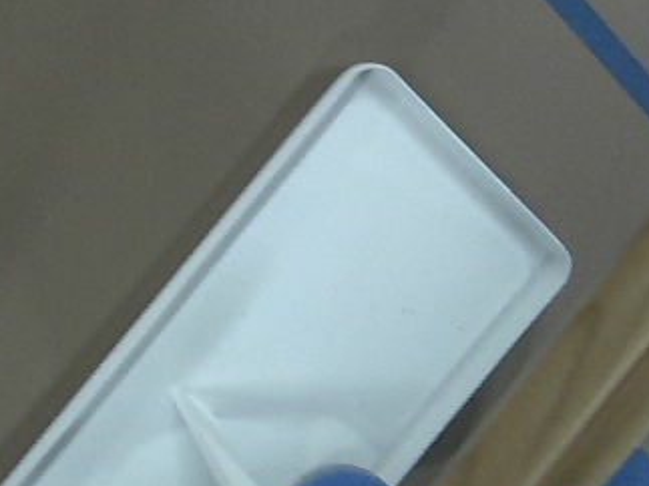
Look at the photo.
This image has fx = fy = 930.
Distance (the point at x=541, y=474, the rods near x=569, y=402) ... 0.013 meters.
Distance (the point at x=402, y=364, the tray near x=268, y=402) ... 0.047 meters.
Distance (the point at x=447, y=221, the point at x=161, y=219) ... 0.091 meters.
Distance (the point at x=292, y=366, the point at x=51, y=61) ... 0.115 meters.
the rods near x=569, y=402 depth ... 0.150 meters.
